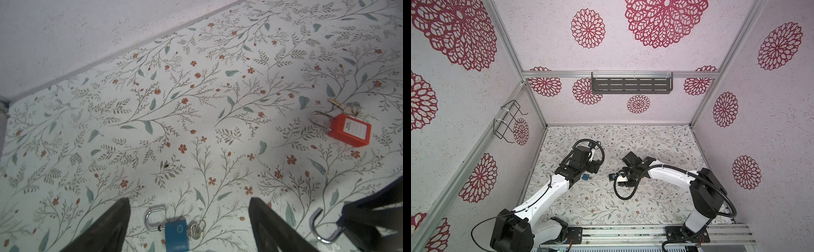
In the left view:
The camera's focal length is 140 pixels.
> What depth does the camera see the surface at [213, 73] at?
34.7 centimeters or so.
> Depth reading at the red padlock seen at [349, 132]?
About 23.7 centimeters from the camera.
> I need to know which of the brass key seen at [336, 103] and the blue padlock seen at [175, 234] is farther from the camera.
The more distant is the brass key.
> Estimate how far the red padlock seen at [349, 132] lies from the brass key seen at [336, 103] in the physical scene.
About 6.8 centimeters.
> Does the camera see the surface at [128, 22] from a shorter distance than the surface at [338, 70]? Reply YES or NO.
NO
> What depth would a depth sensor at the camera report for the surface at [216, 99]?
It's roughly 31.8 centimeters from the lens.
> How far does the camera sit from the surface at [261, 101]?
The depth is 30.2 centimeters.
